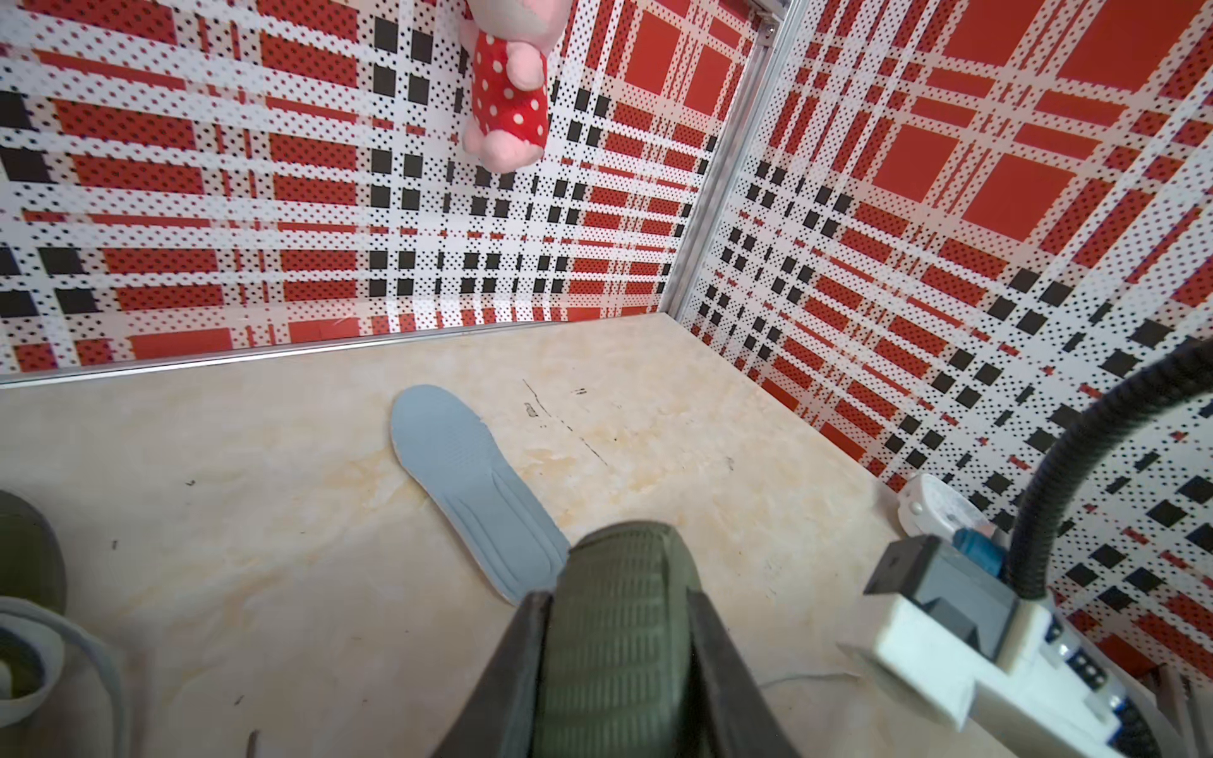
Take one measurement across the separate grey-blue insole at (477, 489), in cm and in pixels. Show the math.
True size ≈ 6.4 cm
Edge pixels: (445, 514), (509, 466)
Size in the image = √((509 − 445)² + (514 − 466)²) = 80 px
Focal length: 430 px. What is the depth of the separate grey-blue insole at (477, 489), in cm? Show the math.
Distance from the camera = focal length × true size / size in the image = 430 × 6.4 / 80 = 34.4 cm
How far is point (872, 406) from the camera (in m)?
0.611
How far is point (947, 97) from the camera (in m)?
0.503
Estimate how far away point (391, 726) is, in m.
0.225
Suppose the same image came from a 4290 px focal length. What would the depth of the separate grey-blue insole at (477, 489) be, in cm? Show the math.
Distance from the camera = focal length × true size / size in the image = 4290 × 6.4 / 80 = 343.2 cm
